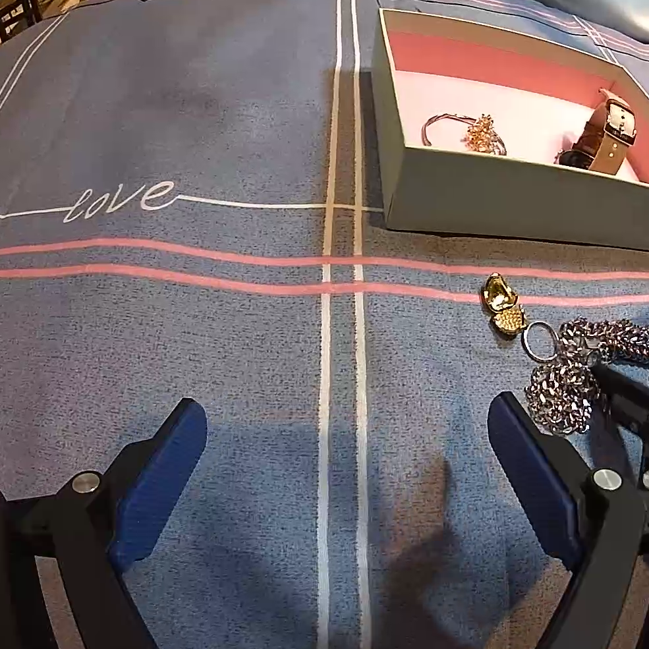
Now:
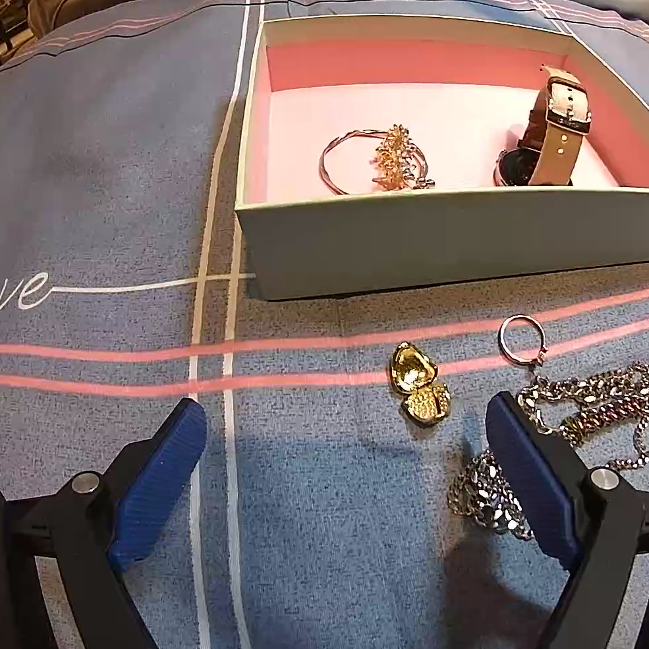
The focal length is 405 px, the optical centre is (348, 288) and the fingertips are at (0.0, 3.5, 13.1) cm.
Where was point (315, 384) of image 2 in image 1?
[428, 295]
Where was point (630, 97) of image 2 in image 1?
out of view
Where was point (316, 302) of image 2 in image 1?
[426, 236]
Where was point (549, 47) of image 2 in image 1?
[601, 73]
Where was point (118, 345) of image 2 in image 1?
[249, 250]
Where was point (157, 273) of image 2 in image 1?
[286, 196]
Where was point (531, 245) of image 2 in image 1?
[585, 220]
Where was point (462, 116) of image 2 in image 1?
[532, 118]
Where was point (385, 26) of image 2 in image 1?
[472, 33]
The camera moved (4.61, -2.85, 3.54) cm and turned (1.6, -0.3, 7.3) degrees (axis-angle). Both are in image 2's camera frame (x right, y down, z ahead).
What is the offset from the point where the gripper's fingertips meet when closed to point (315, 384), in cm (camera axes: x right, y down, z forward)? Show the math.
Match in image 1: (428, 295)
Lens distortion: small
With the camera's turn undone = (428, 295) rotated by (-1.6, 0.3, -7.3) degrees = (431, 296)
Shift in x = 431 - 315 = 116 px
Pixels from centre = 431 - 348 = 83 px
Depth = (focal length * move right - pixels from centre * move ahead) / shift = (405 * 4.61 - 83 * 3.54) / 116 = (1867.05 - 293.82) / 116 = 1573.23 / 116 = 13.6 cm
Right of the camera = (x - centre x) * depth / focal length = (315 - 348) * 13.6 / 405 = -1.1 cm
Down from the camera = (y - centre y) * depth / focal length = (384 - 288) * 13.6 / 405 = 3.2 cm
Offset = (right, down, depth) - fingertips = (-1.1, 3.2, 13.6) - (0.0, 3.5, 13.1) = (-1.1, -0.3, 0.5) cm
Between the fingers? maybe
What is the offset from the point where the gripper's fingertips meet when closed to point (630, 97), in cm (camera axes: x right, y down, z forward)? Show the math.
Match in image 1: out of view, so can't triangulate
Estimated depth ≈ 16.2 cm
Right of the camera ≈ 15.3 cm
Down from the camera ≈ -10.4 cm
Offset = (right, down, depth) - fingertips = (15.3, -10.4, 16.2) - (0.0, 3.5, 13.1) = (15.3, -13.9, 3.1) cm
Between the fingers? no
